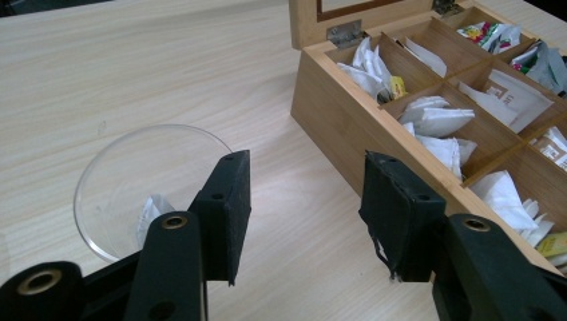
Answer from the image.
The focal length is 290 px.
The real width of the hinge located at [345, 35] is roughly 1.9 centimeters.
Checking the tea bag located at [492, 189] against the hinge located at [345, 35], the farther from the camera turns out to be the hinge.
